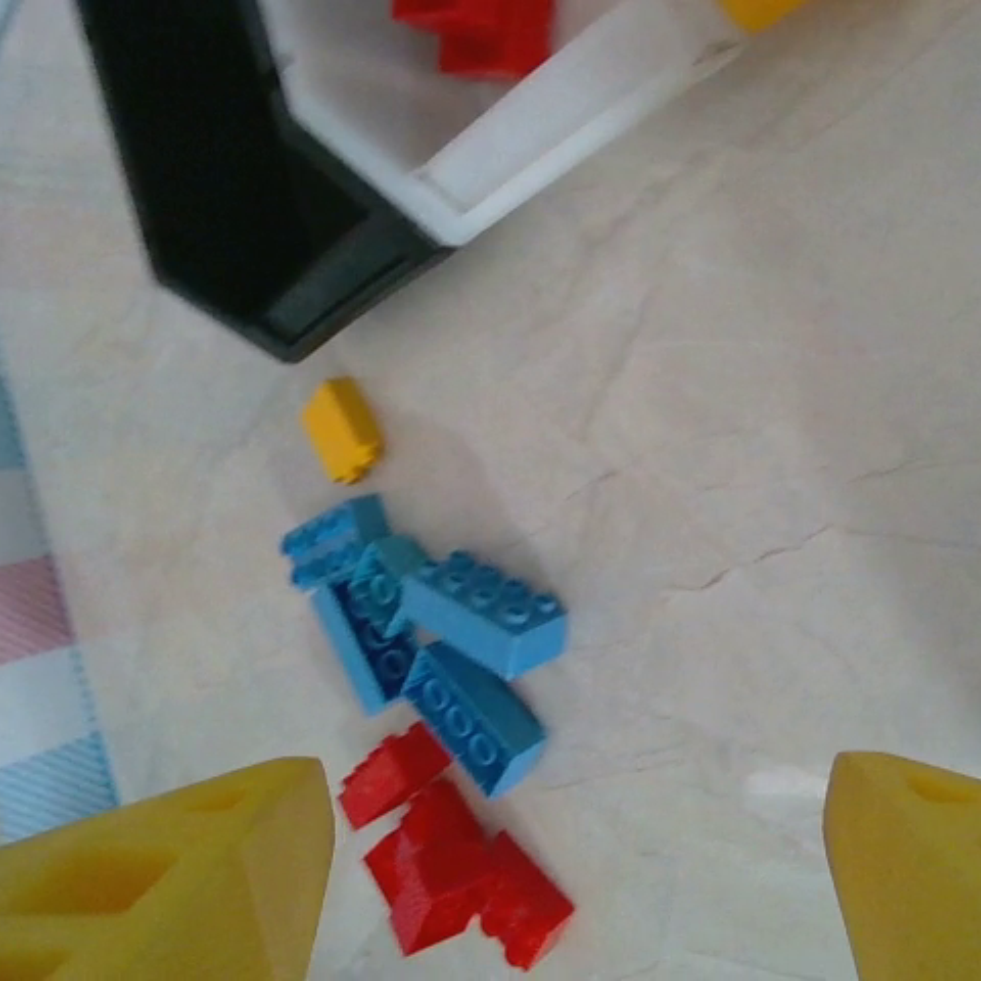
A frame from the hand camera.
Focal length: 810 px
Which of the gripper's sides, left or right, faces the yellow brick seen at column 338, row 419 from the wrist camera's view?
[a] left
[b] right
[a] left
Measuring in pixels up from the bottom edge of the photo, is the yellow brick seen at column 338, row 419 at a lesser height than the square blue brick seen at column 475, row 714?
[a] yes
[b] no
[b] no
